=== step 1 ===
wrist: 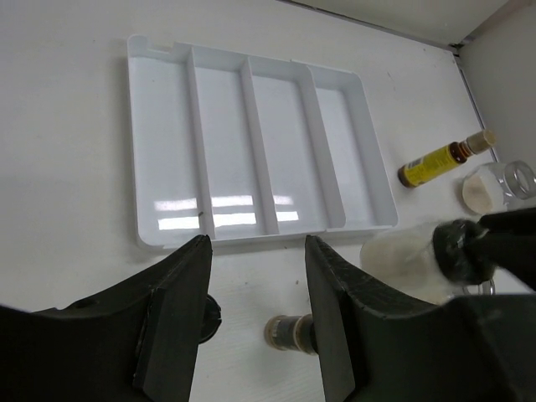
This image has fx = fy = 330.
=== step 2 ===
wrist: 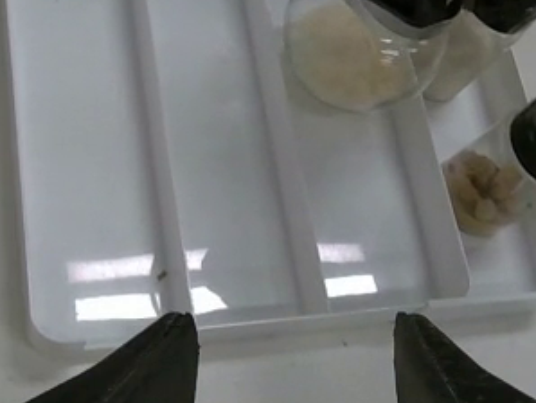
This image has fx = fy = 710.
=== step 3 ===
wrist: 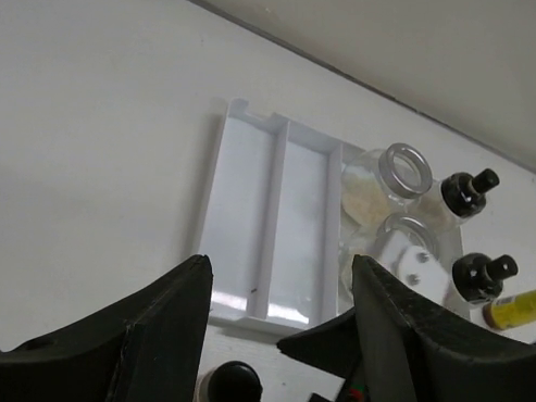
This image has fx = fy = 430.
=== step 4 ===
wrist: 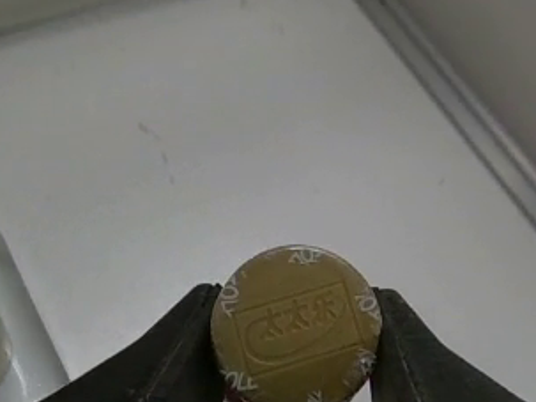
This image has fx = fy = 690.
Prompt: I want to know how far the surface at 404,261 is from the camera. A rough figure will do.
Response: 22 inches

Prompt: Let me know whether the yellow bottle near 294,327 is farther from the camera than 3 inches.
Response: yes

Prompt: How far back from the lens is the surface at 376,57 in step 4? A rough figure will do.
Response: 26 inches

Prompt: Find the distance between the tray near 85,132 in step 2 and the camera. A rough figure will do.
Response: 17 inches

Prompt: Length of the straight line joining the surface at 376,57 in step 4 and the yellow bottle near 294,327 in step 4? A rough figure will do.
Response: 23 inches

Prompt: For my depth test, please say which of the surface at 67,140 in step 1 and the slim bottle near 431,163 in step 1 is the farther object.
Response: the slim bottle near 431,163 in step 1

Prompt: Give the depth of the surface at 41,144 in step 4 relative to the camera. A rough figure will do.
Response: 22 inches

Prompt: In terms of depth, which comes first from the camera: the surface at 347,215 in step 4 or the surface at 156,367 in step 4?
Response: the surface at 156,367 in step 4

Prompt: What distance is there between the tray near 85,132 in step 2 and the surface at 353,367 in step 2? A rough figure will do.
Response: 8 inches

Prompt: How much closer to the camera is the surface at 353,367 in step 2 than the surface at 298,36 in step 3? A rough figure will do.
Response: 9 inches

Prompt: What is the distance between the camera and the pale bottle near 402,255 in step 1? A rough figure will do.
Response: 12 inches

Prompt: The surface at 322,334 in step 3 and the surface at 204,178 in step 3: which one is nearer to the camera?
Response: the surface at 322,334 in step 3

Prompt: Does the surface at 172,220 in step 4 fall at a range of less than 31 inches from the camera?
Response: yes

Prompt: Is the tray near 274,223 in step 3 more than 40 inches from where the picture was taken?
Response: no

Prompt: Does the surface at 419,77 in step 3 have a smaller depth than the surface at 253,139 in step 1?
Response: no

